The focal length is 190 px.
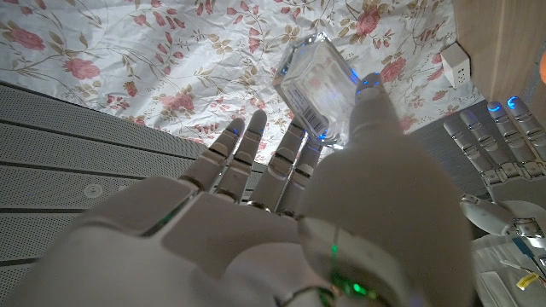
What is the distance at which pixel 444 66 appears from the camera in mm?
658

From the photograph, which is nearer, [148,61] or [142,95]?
[148,61]

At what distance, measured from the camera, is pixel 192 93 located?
22.33 inches

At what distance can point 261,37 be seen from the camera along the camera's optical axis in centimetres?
46.3

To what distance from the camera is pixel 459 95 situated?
0.741 meters

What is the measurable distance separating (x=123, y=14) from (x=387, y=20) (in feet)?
1.923

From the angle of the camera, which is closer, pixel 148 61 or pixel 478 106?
pixel 148 61

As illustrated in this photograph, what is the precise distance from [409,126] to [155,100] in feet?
3.323

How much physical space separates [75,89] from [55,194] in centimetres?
86.4

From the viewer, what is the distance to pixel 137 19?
1.311 ft

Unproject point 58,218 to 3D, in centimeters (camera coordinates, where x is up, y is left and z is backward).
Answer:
(-27.7, 111.7, -98.1)

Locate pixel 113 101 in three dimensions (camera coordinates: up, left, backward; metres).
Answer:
(0.156, 0.471, -0.553)

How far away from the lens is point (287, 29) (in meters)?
0.455

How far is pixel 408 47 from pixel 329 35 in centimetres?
25.1

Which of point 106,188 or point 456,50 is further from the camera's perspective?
point 106,188

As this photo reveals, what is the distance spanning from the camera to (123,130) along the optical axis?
1.246m

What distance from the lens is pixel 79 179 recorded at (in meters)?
1.060

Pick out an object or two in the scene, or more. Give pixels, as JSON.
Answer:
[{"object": "clear salt shaker", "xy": [315, 81]}]
